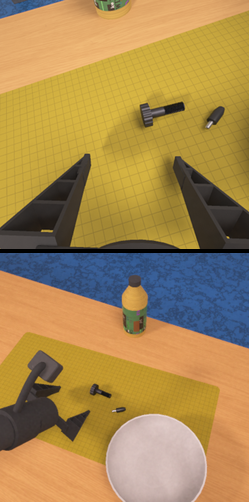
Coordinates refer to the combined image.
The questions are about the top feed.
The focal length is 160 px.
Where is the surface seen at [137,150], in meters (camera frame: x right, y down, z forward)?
(0.016, 0.031, 0.191)

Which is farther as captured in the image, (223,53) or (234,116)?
(223,53)

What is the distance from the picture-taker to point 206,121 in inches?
7.62

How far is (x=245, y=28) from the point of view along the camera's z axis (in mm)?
238

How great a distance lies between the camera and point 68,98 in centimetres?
22.9

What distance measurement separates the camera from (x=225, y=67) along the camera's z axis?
21.8 cm

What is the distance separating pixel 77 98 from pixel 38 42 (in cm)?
14.9

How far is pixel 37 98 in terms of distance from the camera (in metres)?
0.24

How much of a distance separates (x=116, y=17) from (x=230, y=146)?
269 mm

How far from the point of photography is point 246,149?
0.18 meters

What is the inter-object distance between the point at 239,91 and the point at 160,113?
110 millimetres

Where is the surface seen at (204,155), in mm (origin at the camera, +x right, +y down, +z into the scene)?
(90, 35, 180)

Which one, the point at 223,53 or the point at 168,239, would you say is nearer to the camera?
the point at 168,239

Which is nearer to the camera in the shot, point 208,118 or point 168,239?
point 168,239

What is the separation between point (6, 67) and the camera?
26.8cm

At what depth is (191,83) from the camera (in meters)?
0.21

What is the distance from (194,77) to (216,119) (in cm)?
7.0

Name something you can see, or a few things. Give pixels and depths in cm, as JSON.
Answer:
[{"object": "plug", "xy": [214, 116], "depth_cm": 18.3}, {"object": "bolt", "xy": [158, 112], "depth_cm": 18.4}]
